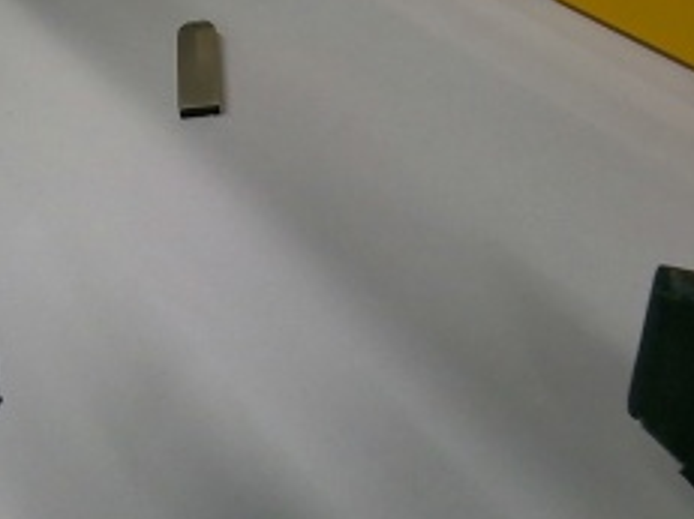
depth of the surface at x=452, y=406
Approximately 143 millimetres.
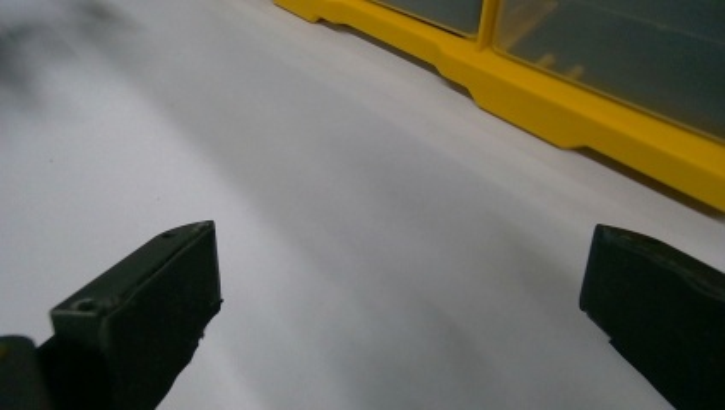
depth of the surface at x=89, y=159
Approximately 209 millimetres.
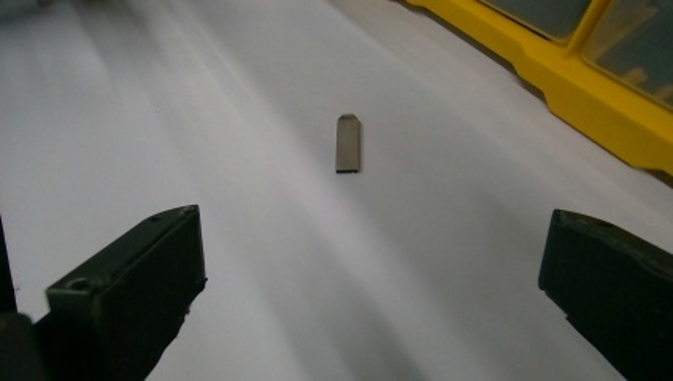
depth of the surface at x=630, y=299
Approximately 68 millimetres.
